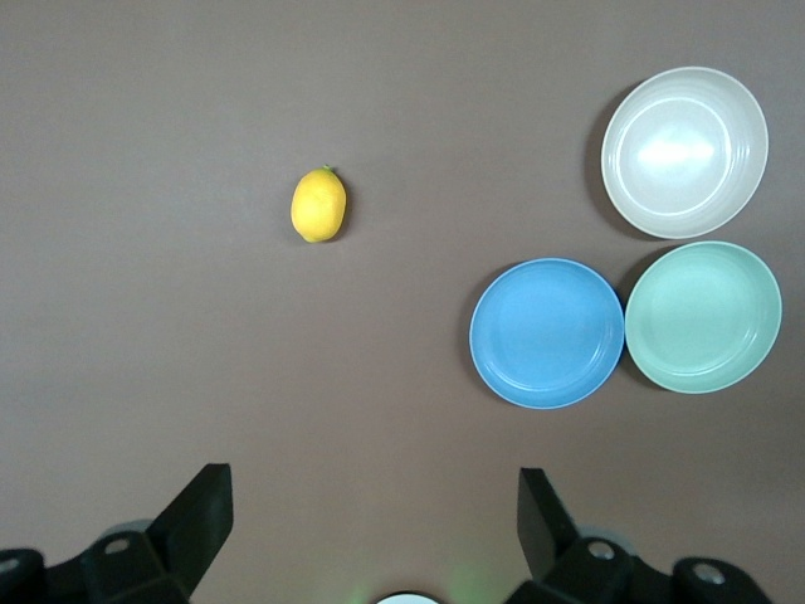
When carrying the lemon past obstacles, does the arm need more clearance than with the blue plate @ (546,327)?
no
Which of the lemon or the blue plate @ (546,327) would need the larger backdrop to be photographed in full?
the blue plate
